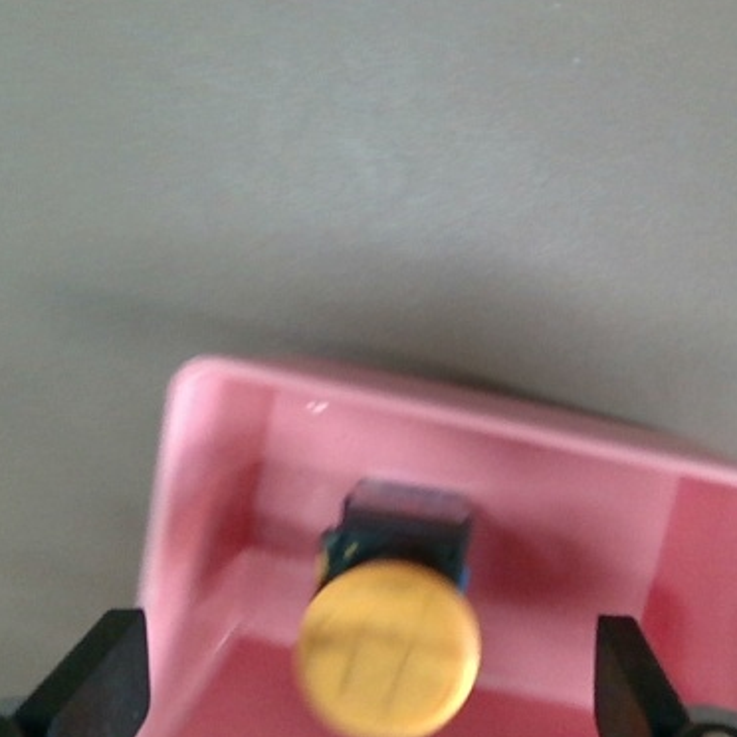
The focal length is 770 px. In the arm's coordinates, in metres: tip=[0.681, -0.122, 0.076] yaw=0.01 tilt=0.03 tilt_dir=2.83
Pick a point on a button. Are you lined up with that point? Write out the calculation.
Button: at (387, 652)
Spot straight below the gripper: (378, 634)
Offset right in the image ≈ 0.003 m
Offset up in the image ≈ -0.001 m
Image right, in the arm's axes = (cos(yaw), sin(yaw)) = (cos(0.01), sin(0.01)) = (1.000, 0.010)
Image up, in the arm's axes = (-sin(yaw), cos(yaw)) = (-0.010, 1.000)
Move = offset right × image right + offset up × image up = 0.003 × (1.000, 0.010) + (-0.001) × (-0.010, 1.000) = (0.003, -0.001) m
Target = tip + move = (0.681, -0.122) + (0.003, -0.001) = (0.684, -0.123) m
Distance to move = √(0.003² + (-0.001)²) = 0.003 m
Lined up (within 0.02 m)? 0.003 < 0.02, so yes
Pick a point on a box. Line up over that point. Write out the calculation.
Box: at (722, 571)
Spot straight below the gripper: (378, 634)
Offset right in the image ≈ 0.088 m
Offset up in the image ≈ -0.002 m
Image right, in the arm's axes = (cos(yaw), sin(yaw)) = (cos(0.01), sin(0.01)) = (1.000, 0.010)
Image up, in the arm's axes = (-sin(yaw), cos(yaw)) = (-0.010, 1.000)
Move = offset right × image right + offset up × image up = 0.088 × (1.000, 0.010) + (-0.002) × (-0.010, 1.000) = (0.088, -0.001) m
Target = tip + move = (0.681, -0.122) + (0.088, -0.001) = (0.769, -0.123) m
Distance to move = √(0.088² + (-0.001)²) = 0.088 m
Lined up already (within 0.02 m)? 0.088 ≥ 0.02, so no
